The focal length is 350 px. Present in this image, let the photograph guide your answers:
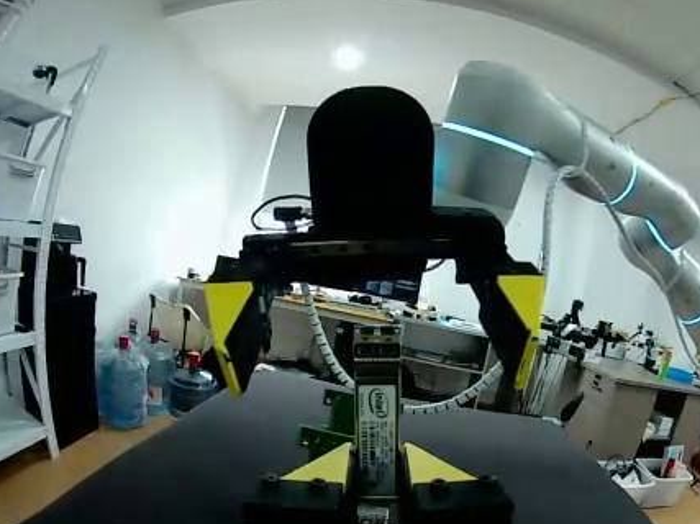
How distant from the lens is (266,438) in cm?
42.4

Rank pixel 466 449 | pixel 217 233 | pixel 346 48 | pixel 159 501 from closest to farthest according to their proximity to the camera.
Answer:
pixel 159 501 < pixel 466 449 < pixel 346 48 < pixel 217 233

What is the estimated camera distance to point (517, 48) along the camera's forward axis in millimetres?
1620

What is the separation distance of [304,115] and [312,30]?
4.572 ft

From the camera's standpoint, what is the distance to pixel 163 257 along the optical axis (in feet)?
7.794

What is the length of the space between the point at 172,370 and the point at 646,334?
359.3cm

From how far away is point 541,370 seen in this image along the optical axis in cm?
221.4

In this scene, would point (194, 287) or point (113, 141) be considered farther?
point (194, 287)

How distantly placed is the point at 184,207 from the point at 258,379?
234.0 centimetres

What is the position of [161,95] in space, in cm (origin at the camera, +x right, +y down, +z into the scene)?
(-131.8, -121.3, 195.8)

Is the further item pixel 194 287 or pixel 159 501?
pixel 194 287

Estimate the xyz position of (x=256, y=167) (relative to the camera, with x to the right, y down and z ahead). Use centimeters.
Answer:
(-95.3, -98.0, 335.7)

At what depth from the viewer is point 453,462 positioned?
0.421 m

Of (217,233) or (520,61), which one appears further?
(217,233)

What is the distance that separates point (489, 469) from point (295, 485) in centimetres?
46.4

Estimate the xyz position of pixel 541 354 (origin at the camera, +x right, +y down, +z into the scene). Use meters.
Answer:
(1.467, 0.670, 2.276)

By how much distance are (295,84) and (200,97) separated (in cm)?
84.3

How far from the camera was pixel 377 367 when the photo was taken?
0.099 meters

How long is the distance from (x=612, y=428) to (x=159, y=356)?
2627mm

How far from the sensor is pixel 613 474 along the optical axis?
3.948 feet

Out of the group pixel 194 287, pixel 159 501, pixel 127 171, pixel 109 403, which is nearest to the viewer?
pixel 159 501

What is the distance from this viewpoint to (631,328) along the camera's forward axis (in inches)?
95.08

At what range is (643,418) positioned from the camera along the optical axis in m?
1.326
